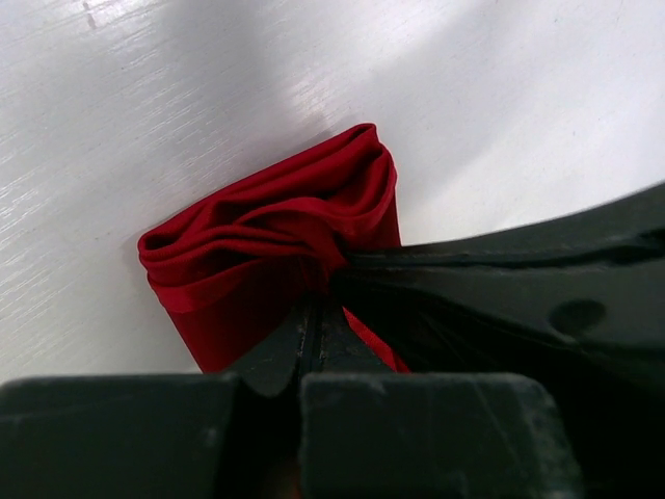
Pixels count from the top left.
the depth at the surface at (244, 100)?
~4.5 inches
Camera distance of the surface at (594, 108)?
~8.6 inches
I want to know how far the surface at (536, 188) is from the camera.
~8.5 inches
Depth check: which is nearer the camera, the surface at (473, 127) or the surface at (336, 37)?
The surface at (336, 37)
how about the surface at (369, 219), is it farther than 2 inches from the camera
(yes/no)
Yes
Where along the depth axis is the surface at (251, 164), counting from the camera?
~4.8 inches
